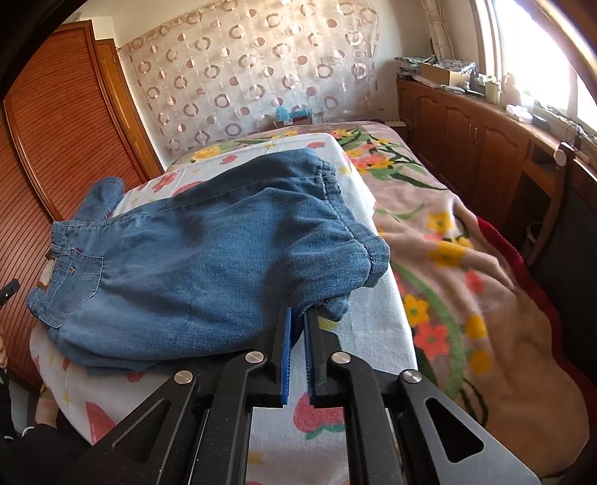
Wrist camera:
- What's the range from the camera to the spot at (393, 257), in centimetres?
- 46 centimetres
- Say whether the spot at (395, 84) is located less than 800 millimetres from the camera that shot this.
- No
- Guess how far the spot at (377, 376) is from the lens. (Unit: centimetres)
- 7 centimetres
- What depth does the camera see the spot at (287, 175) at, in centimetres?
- 23 centimetres
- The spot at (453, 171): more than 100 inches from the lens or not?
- No
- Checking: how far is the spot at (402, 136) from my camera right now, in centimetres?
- 161 centimetres
